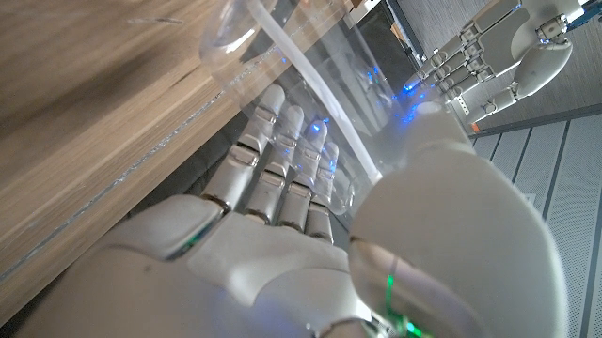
Depth-wise, the surface at (232, 139) exceeds the surface at (108, 13) by 47.6 cm.
The nearer to the camera, of the surface at (160, 66) and the surface at (423, 97), is the surface at (160, 66).
Ranking the surface at (64, 81) and the surface at (546, 207) by depth, the farther comes out as the surface at (546, 207).
The surface at (232, 139) and the surface at (108, 13) are 48.9 cm apart.
The surface at (103, 54) sits 10.9 cm from the camera.
